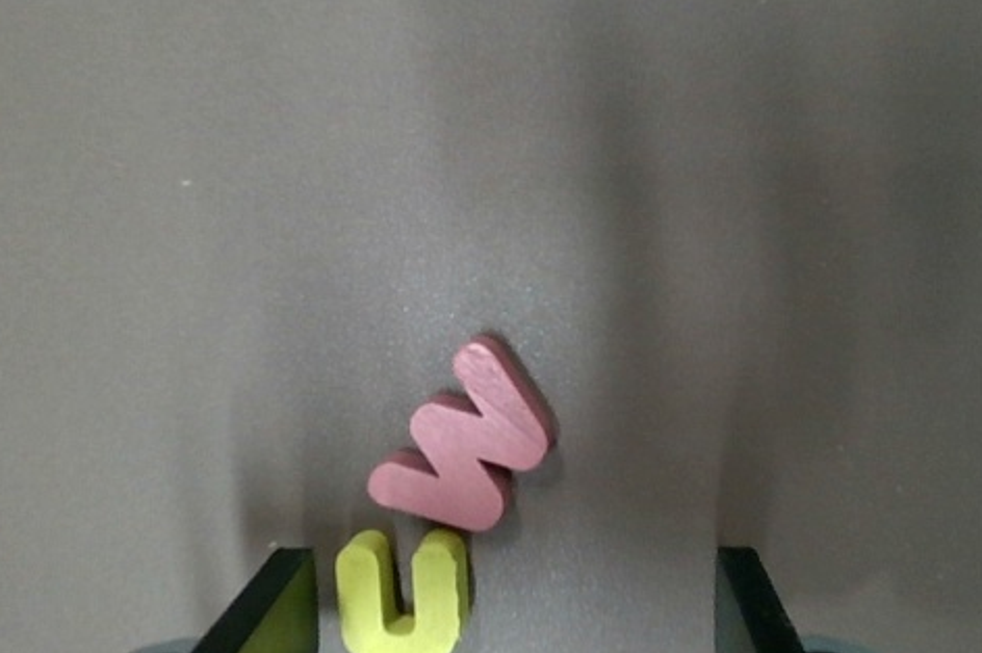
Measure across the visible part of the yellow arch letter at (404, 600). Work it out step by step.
Physical size ≈ 2.4 cm
Edges: (340, 603), (467, 599)
Size in the image = √((467 − 340)² + (603 − 599)²) = 127 px
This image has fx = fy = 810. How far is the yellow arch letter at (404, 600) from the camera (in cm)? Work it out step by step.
Depth = focal length × physical size ÷ size in the image = 810 × 2.4 ÷ 127 = 15.3 cm
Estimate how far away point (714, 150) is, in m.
0.148
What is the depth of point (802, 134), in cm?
14.7
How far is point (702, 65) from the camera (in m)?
0.148
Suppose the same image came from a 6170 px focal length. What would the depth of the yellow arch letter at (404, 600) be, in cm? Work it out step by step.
Depth = focal length × physical size ÷ size in the image = 6170 × 2.4 ÷ 127 = 116.6 cm
